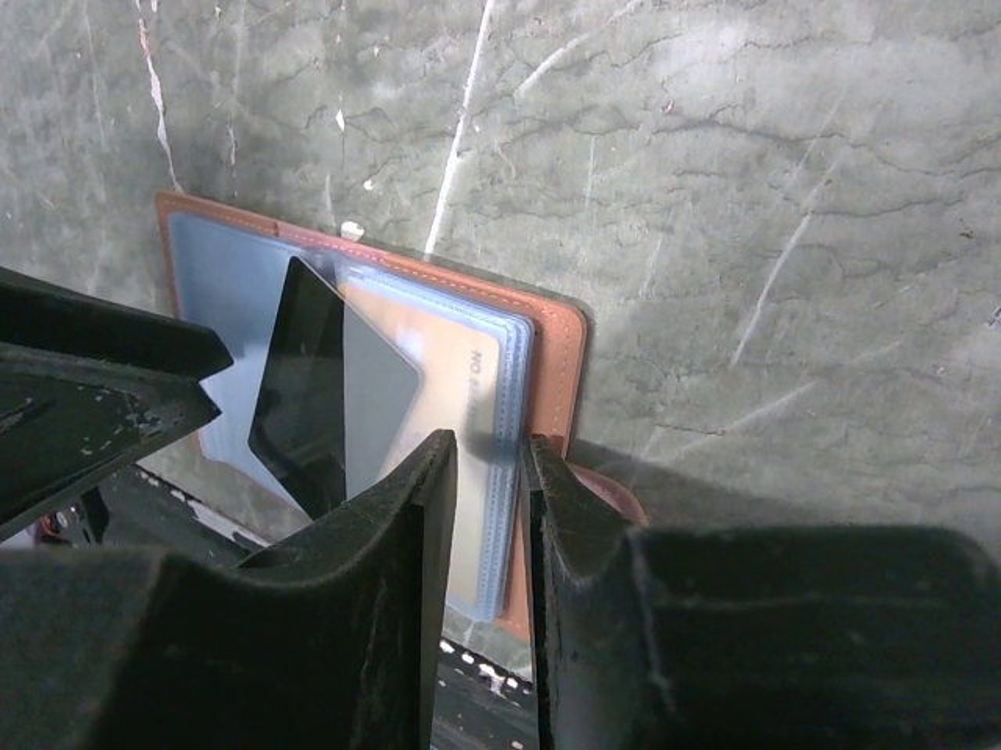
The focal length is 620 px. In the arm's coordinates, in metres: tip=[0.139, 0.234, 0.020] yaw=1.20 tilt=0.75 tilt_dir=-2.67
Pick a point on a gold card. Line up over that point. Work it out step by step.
Gold card: at (457, 358)
Going straight down, the gripper lands at: (502, 437)
Gap right in the picture ≈ -0.014 m
Gap up in the picture ≈ 0.018 m
Picture right, in the arm's axes = (cos(yaw), sin(yaw)) = (cos(1.20), sin(1.20)) = (0.362, 0.932)
Picture up, in the arm's axes = (-sin(yaw), cos(yaw)) = (-0.932, 0.362)
Move = gap right * picture right + gap up * picture up = -0.014 * (0.362, 0.932) + 0.018 * (-0.932, 0.362) = (-0.022, -0.007) m
Target = tip + move = (0.139, 0.234) + (-0.022, -0.007) = (0.117, 0.227) m
Length of the move = sqrt((-0.022)^2 + (-0.007)^2) = 0.023 m
Lined up already (within 0.02 m)? 0.023 >= 0.02, so no
